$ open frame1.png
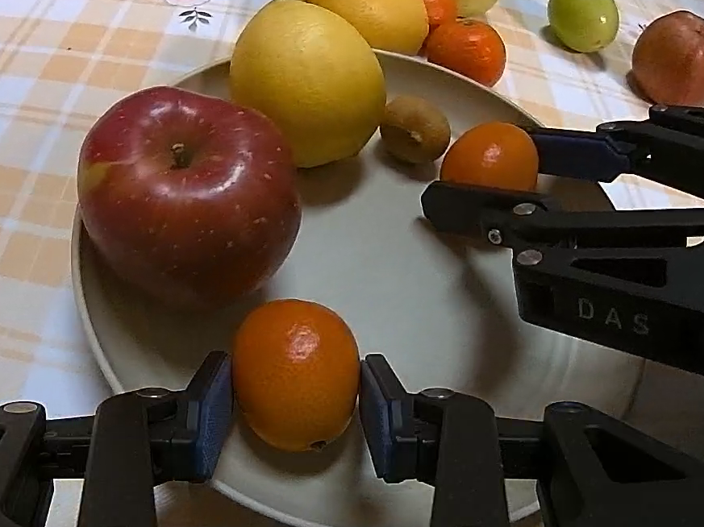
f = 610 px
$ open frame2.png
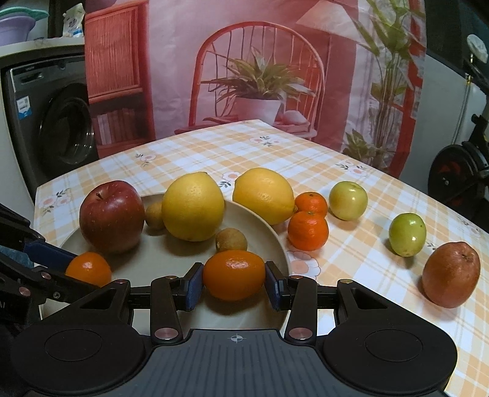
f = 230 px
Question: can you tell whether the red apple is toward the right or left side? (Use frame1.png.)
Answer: left

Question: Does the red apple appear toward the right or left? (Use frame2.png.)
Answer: left

